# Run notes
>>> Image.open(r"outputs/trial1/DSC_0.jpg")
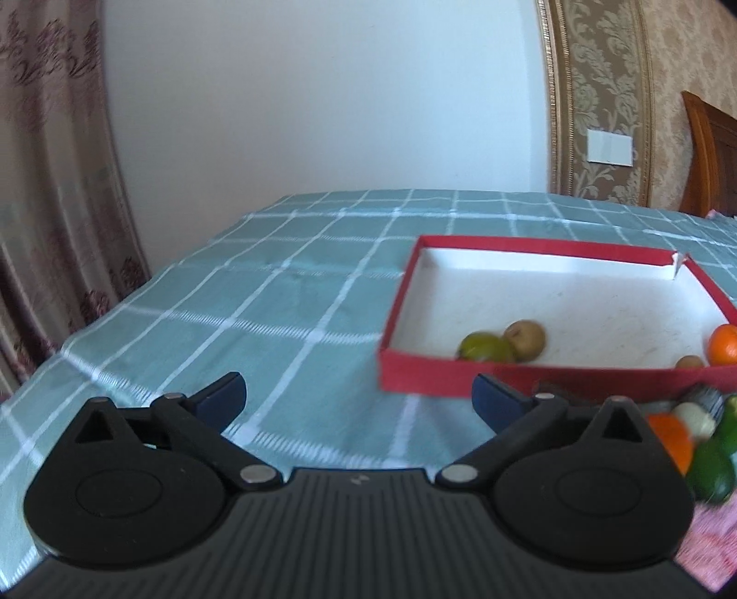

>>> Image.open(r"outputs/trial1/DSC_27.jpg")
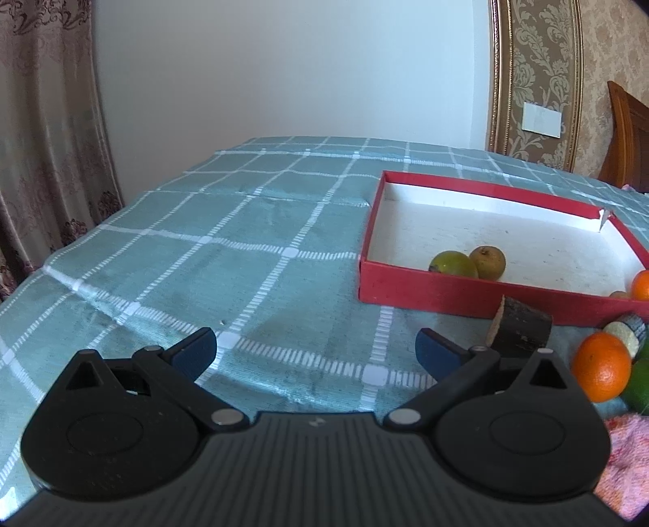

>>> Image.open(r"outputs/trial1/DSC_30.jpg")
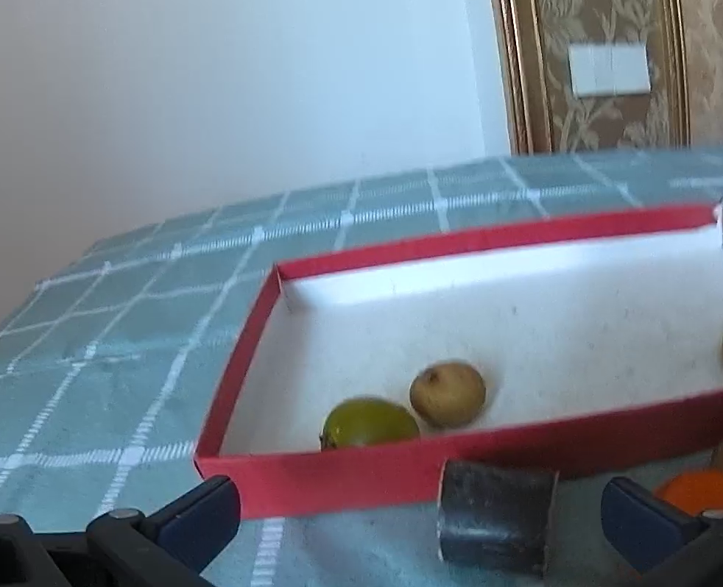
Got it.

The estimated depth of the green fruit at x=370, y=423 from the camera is 191 mm.
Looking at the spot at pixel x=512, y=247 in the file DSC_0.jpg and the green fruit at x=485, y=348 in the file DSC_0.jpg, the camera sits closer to the green fruit at x=485, y=348 in the file DSC_0.jpg.
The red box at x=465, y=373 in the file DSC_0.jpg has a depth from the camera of 181 mm.
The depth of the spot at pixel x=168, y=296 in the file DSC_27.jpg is 210 mm.
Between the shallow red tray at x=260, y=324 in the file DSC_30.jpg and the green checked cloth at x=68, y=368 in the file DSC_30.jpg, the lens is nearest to the shallow red tray.
